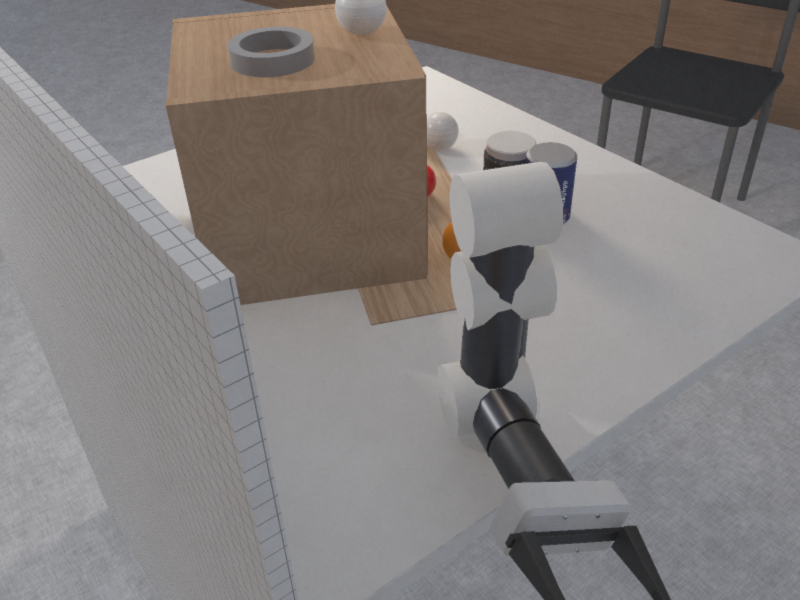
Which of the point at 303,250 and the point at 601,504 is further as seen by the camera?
the point at 303,250

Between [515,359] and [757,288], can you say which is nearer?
[515,359]

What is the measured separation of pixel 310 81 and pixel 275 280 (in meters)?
0.272

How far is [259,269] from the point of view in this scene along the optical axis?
41.10 inches

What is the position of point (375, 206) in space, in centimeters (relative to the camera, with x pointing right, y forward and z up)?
(-3.2, 102.0, 12.0)

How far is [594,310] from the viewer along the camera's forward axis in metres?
1.047

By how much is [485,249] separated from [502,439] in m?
0.180

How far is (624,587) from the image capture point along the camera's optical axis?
1.592 m

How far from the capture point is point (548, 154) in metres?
1.158

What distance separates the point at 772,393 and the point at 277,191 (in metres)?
1.543

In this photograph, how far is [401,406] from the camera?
0.920 meters

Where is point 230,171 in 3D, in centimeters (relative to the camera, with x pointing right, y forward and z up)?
(-20.3, 95.1, 15.4)

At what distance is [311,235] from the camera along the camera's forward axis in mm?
1028

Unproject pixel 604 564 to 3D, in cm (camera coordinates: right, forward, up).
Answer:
(42.2, 163.5, -54.6)

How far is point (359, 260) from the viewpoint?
41.99 inches

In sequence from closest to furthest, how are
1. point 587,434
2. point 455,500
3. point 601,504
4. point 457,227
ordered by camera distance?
point 601,504, point 457,227, point 455,500, point 587,434

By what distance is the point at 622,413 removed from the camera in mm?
901

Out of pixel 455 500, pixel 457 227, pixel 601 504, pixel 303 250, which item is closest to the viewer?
pixel 601 504

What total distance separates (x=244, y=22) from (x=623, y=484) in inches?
50.56

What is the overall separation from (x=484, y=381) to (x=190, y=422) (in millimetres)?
301

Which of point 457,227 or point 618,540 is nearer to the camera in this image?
point 618,540

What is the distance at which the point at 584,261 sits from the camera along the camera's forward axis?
1.134 meters

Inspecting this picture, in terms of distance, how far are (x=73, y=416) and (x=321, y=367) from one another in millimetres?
785
